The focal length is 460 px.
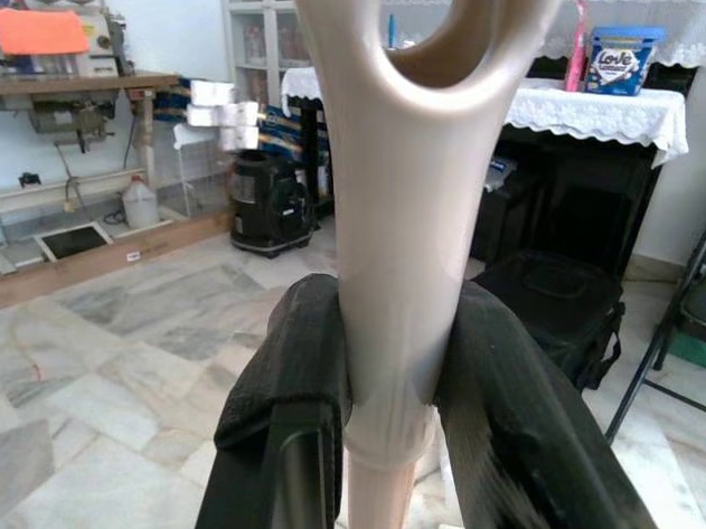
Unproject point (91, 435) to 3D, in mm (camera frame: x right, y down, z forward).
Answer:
(-636, 416, 1100)

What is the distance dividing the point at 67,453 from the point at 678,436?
4.920ft

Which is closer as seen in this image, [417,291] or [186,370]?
[417,291]

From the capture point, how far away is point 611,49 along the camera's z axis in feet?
4.145

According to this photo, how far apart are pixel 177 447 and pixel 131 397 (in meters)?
0.236

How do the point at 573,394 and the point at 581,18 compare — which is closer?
the point at 573,394

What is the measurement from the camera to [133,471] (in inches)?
40.26

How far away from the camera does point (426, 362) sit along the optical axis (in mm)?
80

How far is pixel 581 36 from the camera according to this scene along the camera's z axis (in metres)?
1.288

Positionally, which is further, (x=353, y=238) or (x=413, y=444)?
(x=413, y=444)

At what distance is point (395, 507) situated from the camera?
11.9 centimetres

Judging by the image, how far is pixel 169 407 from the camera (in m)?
1.190

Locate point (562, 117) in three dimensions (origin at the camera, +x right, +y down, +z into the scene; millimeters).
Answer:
(622, -435, 1343)

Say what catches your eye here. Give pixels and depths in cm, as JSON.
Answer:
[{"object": "beige broom handle", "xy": [401, 220], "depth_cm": 6.3}]

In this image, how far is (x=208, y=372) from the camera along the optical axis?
1.313 metres

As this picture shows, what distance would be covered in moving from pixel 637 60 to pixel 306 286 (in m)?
1.528

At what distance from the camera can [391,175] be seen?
0.060m

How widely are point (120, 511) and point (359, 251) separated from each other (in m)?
1.123
